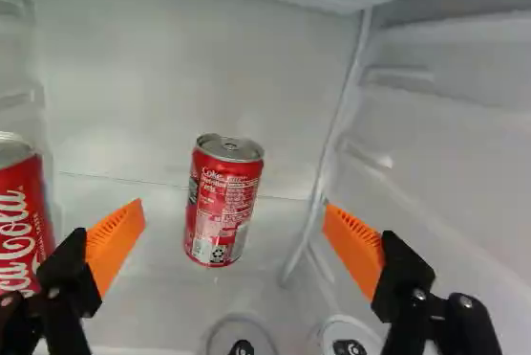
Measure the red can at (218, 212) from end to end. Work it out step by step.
True span ~ 10.7 cm
Edges: (210, 266), (231, 138)
Span in the image = sqrt((231 - 210)**2 + (266 - 138)**2) = 130 px
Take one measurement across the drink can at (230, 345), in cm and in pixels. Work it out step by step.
True span ~ 5.4 cm
Edges: (201, 345), (275, 345)
Span in the image = 275 - 201 = 74 px
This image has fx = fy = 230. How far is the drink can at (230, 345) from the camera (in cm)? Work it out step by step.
Depth = focal length * true span / span in the image = 230 * 5.4 / 74 = 16.8 cm
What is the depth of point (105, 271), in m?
0.126
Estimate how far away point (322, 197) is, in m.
0.332
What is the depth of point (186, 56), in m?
0.260
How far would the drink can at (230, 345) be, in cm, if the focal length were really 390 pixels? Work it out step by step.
Depth = focal length * true span / span in the image = 390 * 5.4 / 74 = 28.5 cm
